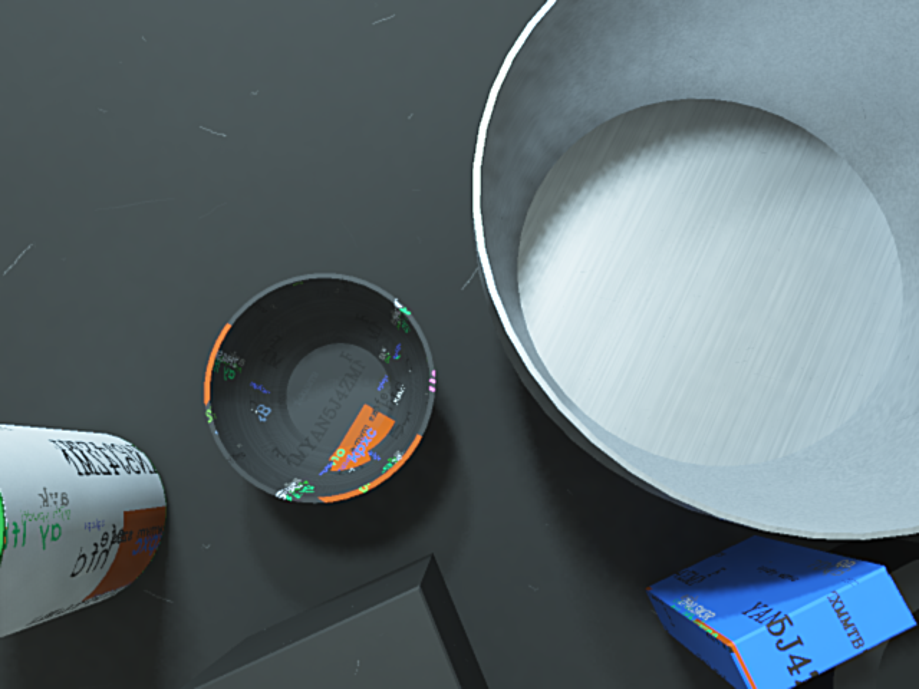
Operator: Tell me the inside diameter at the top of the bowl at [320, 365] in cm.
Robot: 8.8 cm.
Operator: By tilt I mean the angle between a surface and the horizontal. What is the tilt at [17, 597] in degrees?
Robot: 90 degrees.
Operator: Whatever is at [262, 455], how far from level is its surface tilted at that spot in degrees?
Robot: 63 degrees.
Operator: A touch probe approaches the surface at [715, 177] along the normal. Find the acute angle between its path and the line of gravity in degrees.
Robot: 0 degrees.
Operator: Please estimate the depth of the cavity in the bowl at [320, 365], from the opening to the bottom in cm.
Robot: 3.8 cm.
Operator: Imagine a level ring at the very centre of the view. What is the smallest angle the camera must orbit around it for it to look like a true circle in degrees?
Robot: 11 degrees.
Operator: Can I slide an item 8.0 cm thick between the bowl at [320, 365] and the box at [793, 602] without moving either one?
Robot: Yes.
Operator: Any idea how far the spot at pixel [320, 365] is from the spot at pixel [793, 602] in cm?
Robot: 20.6 cm.
